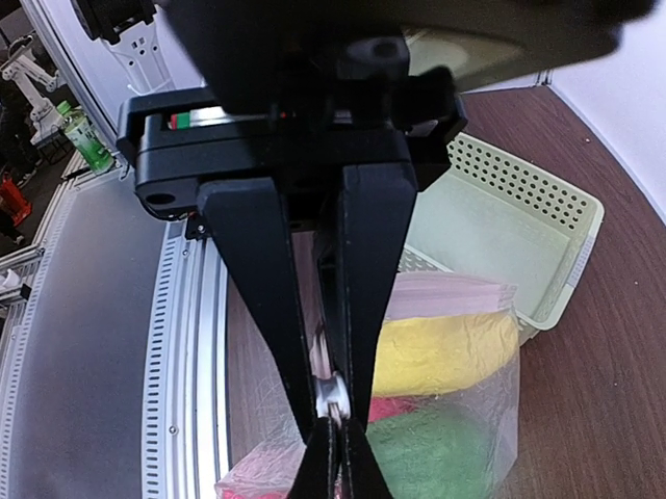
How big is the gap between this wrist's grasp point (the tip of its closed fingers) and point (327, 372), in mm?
20

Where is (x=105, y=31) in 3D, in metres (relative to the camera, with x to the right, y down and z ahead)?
(-0.250, -0.233, 0.273)

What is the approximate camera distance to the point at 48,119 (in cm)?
91.7

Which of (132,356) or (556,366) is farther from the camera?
(132,356)

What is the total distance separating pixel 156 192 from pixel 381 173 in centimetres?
5.6

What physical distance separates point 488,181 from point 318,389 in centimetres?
46.6

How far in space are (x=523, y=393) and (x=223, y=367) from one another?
361 mm

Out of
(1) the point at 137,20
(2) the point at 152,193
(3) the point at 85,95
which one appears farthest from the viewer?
(3) the point at 85,95

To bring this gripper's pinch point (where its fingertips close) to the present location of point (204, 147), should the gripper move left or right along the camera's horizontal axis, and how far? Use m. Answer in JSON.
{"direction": "left", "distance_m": 0.033}

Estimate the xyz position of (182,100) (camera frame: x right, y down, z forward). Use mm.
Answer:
(-40, -38, 80)

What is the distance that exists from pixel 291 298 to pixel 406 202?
3.7 centimetres

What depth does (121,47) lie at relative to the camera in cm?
30.1

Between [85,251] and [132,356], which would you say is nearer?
[132,356]

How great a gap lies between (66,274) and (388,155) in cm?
73.6

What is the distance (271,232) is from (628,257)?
1.756 feet

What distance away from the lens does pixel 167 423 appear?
375 mm

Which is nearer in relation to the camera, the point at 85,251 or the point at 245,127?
the point at 245,127

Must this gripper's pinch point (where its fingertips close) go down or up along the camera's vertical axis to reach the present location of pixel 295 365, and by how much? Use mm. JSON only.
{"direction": "up", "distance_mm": 24}

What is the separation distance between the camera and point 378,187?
85 mm

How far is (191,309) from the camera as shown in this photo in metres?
0.470

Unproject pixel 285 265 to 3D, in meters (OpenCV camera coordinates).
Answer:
(-0.012, 0.004, 0.083)

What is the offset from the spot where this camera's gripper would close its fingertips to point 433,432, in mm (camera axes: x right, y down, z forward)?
(51, 48, 80)

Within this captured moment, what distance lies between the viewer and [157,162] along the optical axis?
0.075m

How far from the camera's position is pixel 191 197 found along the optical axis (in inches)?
3.35

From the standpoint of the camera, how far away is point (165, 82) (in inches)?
14.98

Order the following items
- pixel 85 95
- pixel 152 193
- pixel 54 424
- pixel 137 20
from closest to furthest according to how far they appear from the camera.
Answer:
1. pixel 152 193
2. pixel 137 20
3. pixel 54 424
4. pixel 85 95

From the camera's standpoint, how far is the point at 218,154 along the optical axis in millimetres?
78
